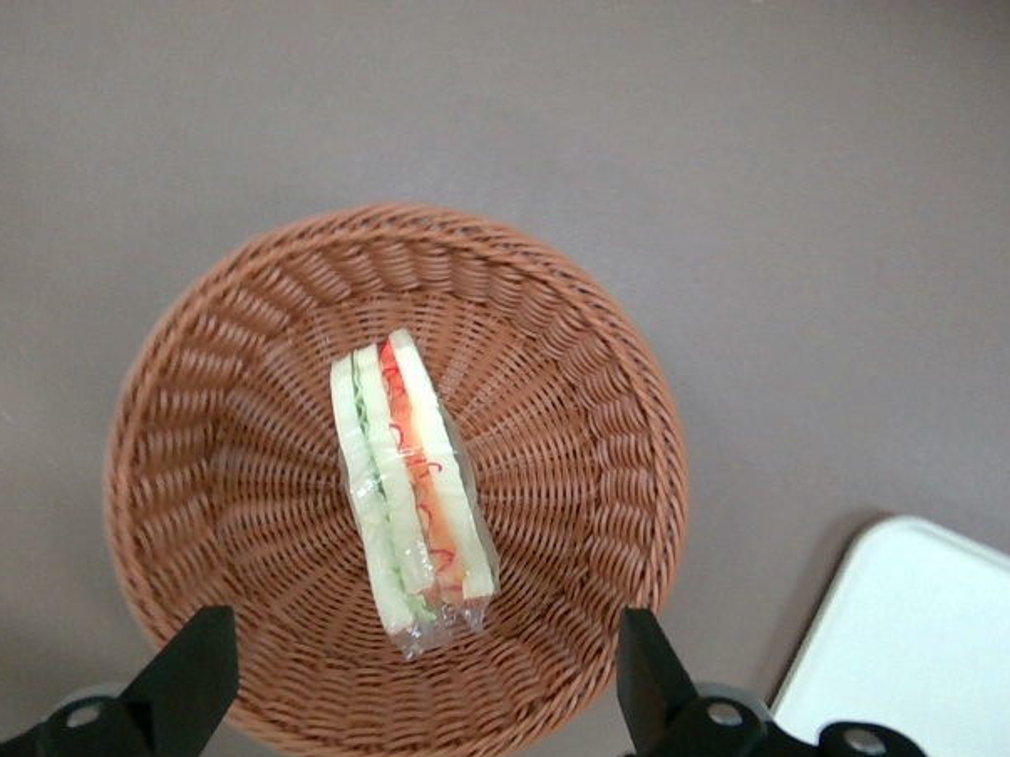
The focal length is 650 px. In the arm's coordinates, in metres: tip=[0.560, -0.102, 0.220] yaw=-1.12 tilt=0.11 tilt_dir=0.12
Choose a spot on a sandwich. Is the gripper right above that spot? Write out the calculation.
Sandwich: at (411, 503)
Spot straight below the gripper: (441, 520)
Error right in the image ≈ -0.013 m
Error up in the image ≈ 0.006 m
Image right, in the arm's axes = (cos(yaw), sin(yaw)) = (cos(-1.12), sin(-1.12)) = (0.436, -0.900)
Image up, in the arm's axes = (-sin(yaw), cos(yaw)) = (0.900, 0.436)
Move = error right · image right + error up · image up = -0.013 · (0.436, -0.900) + 0.006 · (0.900, 0.436) = (0.000, 0.014) m
Goal = tip + move = (0.560, -0.102) + (0.000, 0.014) = (0.560, -0.088) m
Distance to move = √(0.000² + 0.014²) = 0.014 m
Lined up (within 0.02 m)? 0.014 < 0.02, so yes
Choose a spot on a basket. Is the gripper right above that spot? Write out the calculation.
Basket: at (191, 421)
Spot straight below the gripper: (441, 520)
Error right in the image ≈ -0.135 m
Error up in the image ≈ 0.036 m
Image right, in the arm's axes = (cos(yaw), sin(yaw)) = (cos(-1.12), sin(-1.12)) = (0.436, -0.900)
Image up, in the arm's axes = (-sin(yaw), cos(yaw)) = (0.900, 0.436)
Move = error right · image right + error up · image up = -0.135 · (0.436, -0.900) + 0.036 · (0.900, 0.436) = (-0.026, 0.137) m
Goal = tip + move = (0.560, -0.102) + (-0.026, 0.137) = (0.534, 0.035) m
Distance to move = √((-0.026)² + 0.137²) = 0.139 m
Lined up (within 0.02 m)? 0.139 ≥ 0.02, so no
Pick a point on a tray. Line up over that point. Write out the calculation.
Tray: at (927, 654)
Spot straight below the gripper: (441, 520)
Error right in the image ≈ 0.297 m
Error up in the image ≈ -0.118 m
Image right, in the arm's axes = (cos(yaw), sin(yaw)) = (cos(-1.12), sin(-1.12)) = (0.436, -0.900)
Image up, in the arm's axes = (-sin(yaw), cos(yaw)) = (0.900, 0.436)
Move = error right · image right + error up · image up = 0.297 · (0.436, -0.900) + (-0.118) · (0.900, 0.436) = (0.023, -0.319) m
Goal = tip + move = (0.560, -0.102) + (0.023, -0.319) = (0.583, -0.421) m
Distance to move = √(0.023² + (-0.319)²) = 0.320 m
Lined up before moving (within 0.02 m)? 0.320 ≥ 0.02, so no
